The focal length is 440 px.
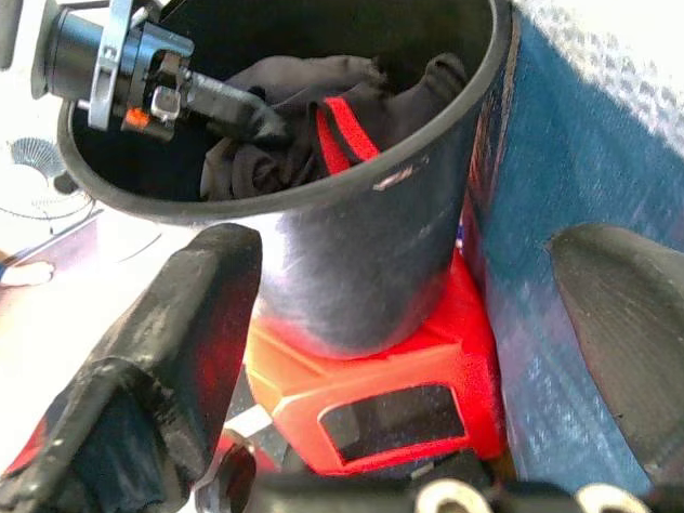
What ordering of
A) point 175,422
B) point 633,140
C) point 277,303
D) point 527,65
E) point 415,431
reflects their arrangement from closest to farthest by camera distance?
point 175,422
point 633,140
point 527,65
point 277,303
point 415,431

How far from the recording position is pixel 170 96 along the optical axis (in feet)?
0.88

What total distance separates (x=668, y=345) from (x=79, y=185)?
26.0 cm

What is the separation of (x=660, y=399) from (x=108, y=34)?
28.3 cm

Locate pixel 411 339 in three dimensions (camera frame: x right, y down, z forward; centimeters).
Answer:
(7.0, 8.4, 44.2)

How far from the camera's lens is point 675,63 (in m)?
0.14

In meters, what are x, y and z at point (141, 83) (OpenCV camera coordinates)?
(-0.118, -0.102, 0.254)

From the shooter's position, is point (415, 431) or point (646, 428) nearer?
point (646, 428)

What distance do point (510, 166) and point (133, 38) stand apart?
250 millimetres

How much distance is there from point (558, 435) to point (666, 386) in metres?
0.31

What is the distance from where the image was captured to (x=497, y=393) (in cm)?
50.5

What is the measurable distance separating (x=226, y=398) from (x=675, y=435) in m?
0.07

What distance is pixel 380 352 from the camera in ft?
1.44

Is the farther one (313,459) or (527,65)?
(313,459)

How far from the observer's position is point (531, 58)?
0.782ft

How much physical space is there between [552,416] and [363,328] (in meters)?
0.16

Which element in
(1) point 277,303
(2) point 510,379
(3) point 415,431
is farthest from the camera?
(3) point 415,431

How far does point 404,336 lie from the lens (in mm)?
429

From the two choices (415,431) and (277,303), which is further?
(415,431)

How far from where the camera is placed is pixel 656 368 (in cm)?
7.0

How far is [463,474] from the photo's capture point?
0.62 metres

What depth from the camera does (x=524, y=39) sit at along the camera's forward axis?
0.24m

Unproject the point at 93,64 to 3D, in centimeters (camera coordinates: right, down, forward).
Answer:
(-14.1, -10.9, 24.5)
